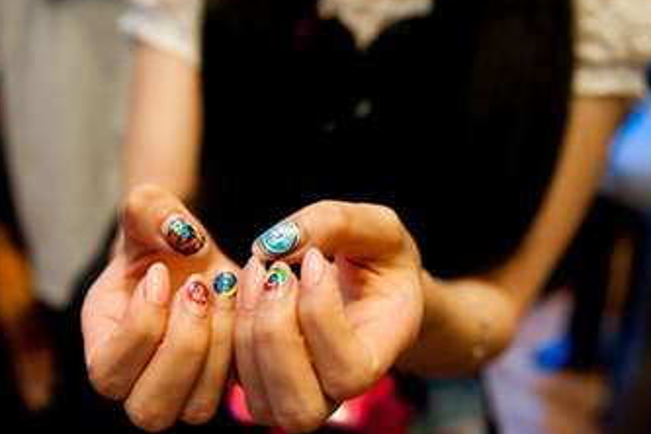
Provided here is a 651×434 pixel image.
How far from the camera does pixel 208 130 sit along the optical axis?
0.66 meters

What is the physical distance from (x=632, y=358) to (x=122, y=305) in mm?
1081

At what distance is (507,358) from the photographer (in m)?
1.99

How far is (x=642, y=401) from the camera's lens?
1263 millimetres

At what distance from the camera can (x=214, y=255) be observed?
1.46 ft

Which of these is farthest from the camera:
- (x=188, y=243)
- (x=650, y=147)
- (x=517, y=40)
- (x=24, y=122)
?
(x=650, y=147)

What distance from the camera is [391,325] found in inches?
15.7

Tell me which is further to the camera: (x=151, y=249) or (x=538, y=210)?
(x=538, y=210)

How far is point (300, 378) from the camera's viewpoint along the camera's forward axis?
0.36 metres

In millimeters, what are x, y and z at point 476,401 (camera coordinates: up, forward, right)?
(-182, 701, 146)

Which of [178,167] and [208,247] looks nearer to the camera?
[208,247]

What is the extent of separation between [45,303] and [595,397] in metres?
1.40

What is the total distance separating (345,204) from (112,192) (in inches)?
27.5

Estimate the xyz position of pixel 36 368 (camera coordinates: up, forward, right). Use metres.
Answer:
(-0.43, 1.89, -0.82)

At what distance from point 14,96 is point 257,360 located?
2.67 ft

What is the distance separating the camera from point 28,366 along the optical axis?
1.89 m

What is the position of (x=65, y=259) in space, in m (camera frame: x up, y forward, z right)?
(-0.06, 1.05, -0.40)

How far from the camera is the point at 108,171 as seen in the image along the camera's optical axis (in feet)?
3.33

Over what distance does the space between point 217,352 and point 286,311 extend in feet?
0.18

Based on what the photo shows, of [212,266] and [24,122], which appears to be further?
[24,122]

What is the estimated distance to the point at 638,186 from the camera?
1439 mm

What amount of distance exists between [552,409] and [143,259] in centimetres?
159

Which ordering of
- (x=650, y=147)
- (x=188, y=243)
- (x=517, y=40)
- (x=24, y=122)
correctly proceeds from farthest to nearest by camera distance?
(x=650, y=147)
(x=24, y=122)
(x=517, y=40)
(x=188, y=243)
